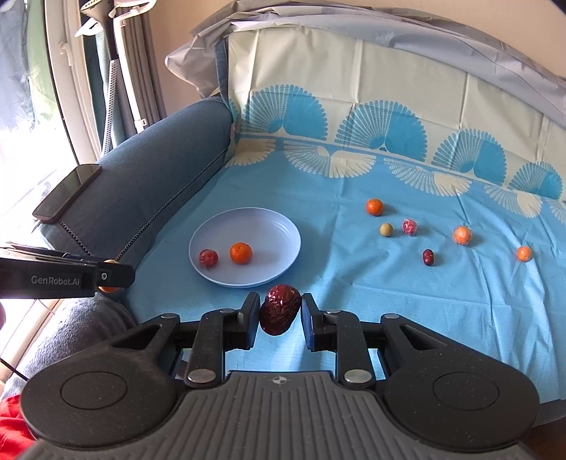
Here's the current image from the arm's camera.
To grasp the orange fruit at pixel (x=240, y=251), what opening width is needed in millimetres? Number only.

39

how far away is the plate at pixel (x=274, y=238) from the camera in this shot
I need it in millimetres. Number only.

490

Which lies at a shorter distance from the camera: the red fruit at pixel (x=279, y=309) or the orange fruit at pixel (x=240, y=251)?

red fruit

